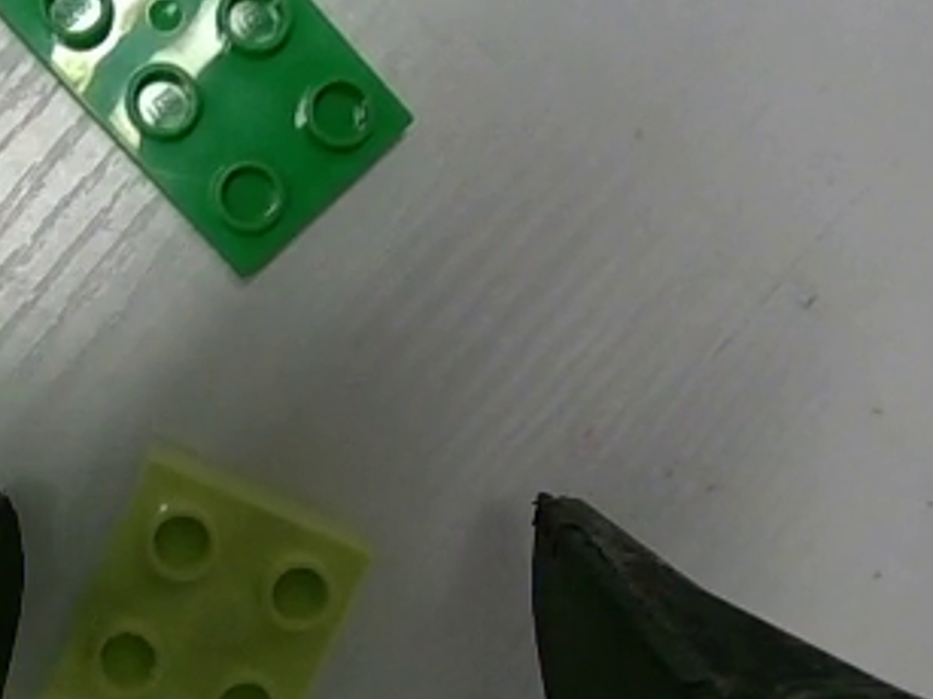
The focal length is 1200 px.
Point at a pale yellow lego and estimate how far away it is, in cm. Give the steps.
Position in the image: (196, 627)
Opposite edges: (88, 593), (305, 696)
Apparent span = sqrt((305 - 88)**2 + (696 - 593)**2) = 240 px
True span ~ 3.1 cm
Distance from the camera = focal length * true span / apparent span = 1200 * 3.1 / 240 = 15.5 cm
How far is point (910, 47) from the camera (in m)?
0.176
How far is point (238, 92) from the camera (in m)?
0.155
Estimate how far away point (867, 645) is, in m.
0.185
